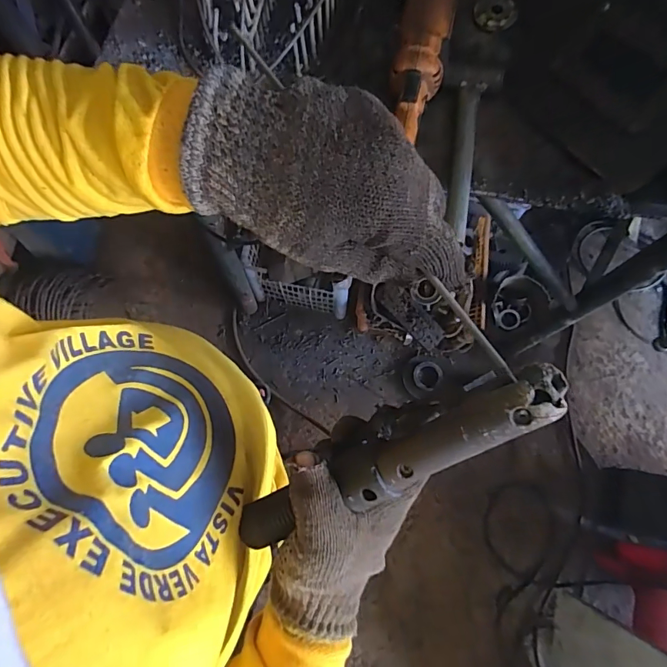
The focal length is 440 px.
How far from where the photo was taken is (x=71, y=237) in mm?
1379

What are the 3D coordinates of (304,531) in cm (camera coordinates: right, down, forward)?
(-1.8, 11.5, 26.1)

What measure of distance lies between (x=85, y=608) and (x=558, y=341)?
1.406m

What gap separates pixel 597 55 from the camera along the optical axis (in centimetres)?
48.9

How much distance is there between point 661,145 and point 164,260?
133.3cm

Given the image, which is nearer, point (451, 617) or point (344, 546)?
point (344, 546)

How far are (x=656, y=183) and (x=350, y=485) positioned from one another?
1.532 ft

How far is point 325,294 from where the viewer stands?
1.213 m

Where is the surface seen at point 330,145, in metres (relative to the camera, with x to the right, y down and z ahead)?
(-0.002, -0.088, 0.202)

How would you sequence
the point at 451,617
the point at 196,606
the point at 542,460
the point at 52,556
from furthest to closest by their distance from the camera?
the point at 542,460 > the point at 451,617 > the point at 196,606 > the point at 52,556

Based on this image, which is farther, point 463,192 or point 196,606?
point 463,192

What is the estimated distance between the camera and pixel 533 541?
3.979 feet

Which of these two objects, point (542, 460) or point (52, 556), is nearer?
point (52, 556)

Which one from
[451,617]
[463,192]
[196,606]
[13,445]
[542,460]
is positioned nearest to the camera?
[13,445]

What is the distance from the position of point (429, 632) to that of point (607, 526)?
544mm

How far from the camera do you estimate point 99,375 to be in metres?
0.273

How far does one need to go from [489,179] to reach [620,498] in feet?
3.439

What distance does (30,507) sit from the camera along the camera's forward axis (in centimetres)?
18.9

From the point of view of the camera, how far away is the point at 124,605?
194 mm

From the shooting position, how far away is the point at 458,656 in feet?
3.792

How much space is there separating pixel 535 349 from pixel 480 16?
0.987m

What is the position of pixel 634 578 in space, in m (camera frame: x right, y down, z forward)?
(0.706, 0.575, 1.086)

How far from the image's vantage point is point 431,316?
3.958ft
